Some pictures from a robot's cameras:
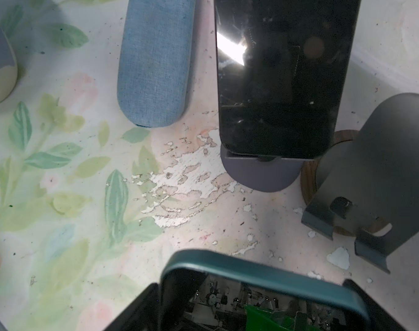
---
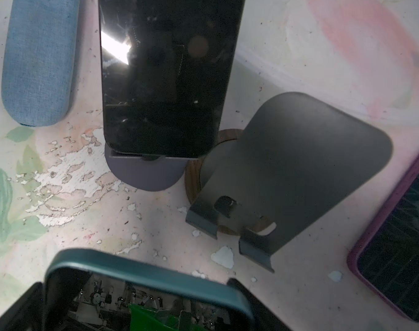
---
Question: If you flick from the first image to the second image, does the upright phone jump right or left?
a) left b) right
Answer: a

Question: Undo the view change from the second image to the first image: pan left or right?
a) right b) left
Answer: a

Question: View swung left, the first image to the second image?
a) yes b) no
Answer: b

